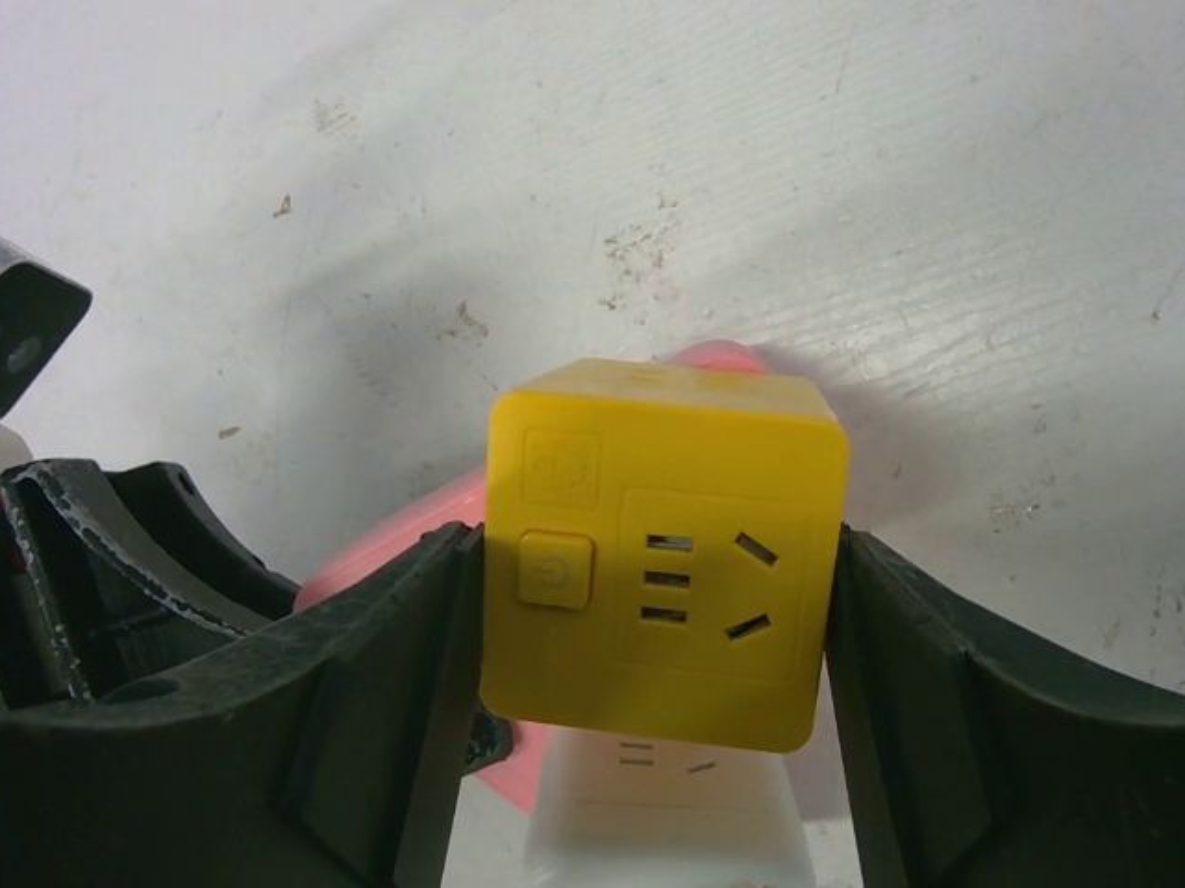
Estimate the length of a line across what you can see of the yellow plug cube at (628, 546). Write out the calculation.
Real span ≈ 5.7 cm
Opposite edges: (485, 531), (831, 569)
Apparent span = √((831 - 485)² + (569 - 531)²) = 348 px
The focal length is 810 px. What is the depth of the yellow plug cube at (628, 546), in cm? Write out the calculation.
Distance from the camera = focal length · real span / apparent span = 810 · 5.7 / 348 = 13.3 cm
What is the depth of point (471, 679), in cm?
13.2
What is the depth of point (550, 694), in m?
0.14
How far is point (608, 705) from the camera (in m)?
0.13
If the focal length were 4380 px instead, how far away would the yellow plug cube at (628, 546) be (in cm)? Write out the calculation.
Distance from the camera = focal length · real span / apparent span = 4380 · 5.7 / 348 = 71.7 cm
